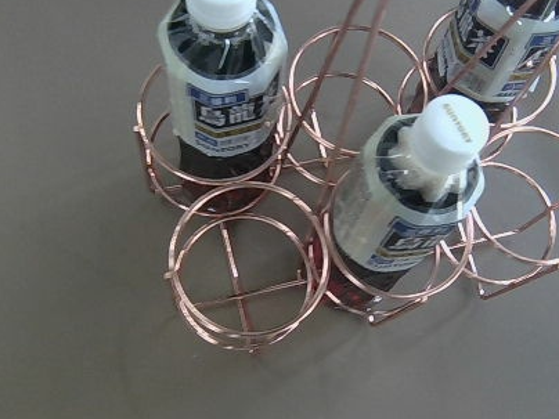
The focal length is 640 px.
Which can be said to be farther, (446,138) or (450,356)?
(450,356)

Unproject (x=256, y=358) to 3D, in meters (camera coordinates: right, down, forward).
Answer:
(-0.016, 0.104, 0.442)

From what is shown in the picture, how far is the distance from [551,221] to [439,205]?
187mm

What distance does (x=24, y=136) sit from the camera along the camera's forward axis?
475 mm

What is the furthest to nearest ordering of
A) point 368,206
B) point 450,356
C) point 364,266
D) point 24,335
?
point 450,356 → point 24,335 → point 364,266 → point 368,206

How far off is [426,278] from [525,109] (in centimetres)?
17.2

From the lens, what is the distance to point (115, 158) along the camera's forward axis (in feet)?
1.566

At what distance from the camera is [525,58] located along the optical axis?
35.9 centimetres

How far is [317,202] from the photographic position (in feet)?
1.587

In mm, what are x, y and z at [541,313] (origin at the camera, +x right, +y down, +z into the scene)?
(199, 78, 476)

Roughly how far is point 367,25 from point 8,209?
31.5 cm

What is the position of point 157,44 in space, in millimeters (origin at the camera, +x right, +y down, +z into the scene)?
(-94, -126, 510)

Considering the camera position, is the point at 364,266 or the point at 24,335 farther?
the point at 24,335

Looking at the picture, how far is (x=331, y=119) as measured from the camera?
1.670ft

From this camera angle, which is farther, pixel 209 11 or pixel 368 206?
pixel 368 206

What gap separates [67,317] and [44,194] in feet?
0.295

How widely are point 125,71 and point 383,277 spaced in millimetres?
262

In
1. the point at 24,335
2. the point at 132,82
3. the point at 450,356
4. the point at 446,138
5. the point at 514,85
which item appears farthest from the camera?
the point at 132,82

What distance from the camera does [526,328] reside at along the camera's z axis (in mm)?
471

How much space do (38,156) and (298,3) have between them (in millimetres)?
238

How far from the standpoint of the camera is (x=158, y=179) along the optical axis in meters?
0.471

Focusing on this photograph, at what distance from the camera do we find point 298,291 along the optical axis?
0.460 meters

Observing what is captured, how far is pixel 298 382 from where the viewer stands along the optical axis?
17.33 inches
